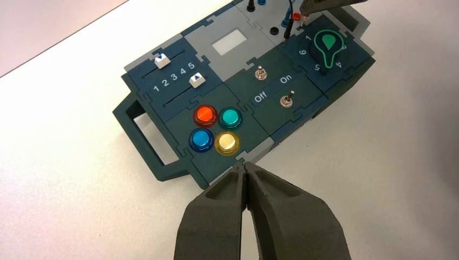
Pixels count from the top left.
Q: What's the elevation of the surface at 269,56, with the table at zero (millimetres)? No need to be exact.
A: 85 millimeters
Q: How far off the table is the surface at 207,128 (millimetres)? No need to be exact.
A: 87 millimeters
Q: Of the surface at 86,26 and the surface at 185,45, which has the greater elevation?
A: the surface at 185,45
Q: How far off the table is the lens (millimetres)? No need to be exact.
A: 378 millimeters
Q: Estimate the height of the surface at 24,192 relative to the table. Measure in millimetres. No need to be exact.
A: 0 millimeters
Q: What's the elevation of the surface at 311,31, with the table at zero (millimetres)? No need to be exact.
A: 85 millimeters
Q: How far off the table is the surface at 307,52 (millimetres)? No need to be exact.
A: 86 millimeters
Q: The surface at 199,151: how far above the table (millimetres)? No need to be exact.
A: 89 millimeters
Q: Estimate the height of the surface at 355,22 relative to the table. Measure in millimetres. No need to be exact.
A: 88 millimeters
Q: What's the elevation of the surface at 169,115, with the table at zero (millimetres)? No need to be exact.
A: 87 millimeters
